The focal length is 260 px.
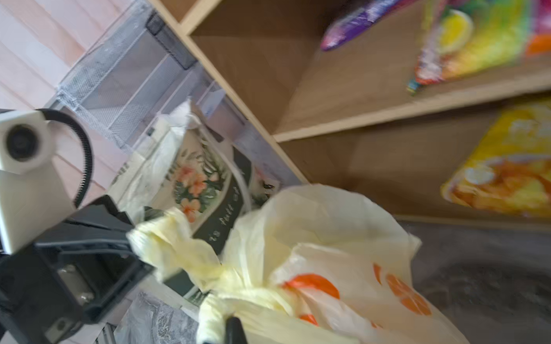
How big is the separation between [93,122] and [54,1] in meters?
0.304

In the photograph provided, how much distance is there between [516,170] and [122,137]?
0.662 meters

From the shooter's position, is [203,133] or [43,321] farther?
[203,133]

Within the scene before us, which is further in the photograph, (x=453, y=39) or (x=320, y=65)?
(x=320, y=65)

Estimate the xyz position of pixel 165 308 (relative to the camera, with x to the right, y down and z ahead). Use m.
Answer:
(-0.242, 0.282, 0.529)

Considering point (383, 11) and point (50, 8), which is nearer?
point (383, 11)

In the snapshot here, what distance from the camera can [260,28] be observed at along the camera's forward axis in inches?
12.63

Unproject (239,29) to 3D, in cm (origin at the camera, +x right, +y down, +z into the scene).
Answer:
(-4.3, -14.8, 29.7)

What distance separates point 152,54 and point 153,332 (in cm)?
60.5

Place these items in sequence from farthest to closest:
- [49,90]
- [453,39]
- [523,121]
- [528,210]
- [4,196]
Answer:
1. [49,90]
2. [523,121]
3. [528,210]
4. [453,39]
5. [4,196]

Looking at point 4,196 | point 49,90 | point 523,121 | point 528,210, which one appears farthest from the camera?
point 49,90

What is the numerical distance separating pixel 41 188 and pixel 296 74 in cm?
30.7

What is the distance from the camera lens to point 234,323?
0.085 metres

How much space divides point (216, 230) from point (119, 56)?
0.472m

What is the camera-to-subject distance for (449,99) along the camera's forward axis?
210mm

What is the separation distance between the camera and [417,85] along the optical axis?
213mm

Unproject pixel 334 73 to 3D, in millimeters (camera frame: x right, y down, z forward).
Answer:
(62, -105, 325)

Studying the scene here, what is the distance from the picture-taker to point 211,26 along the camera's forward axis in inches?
10.63

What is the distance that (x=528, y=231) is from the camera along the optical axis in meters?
0.292

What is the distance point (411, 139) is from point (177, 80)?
52.7cm

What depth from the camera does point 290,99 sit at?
13.83 inches

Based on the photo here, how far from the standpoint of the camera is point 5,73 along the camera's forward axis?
49.8cm

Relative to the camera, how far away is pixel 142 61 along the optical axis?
0.602 m
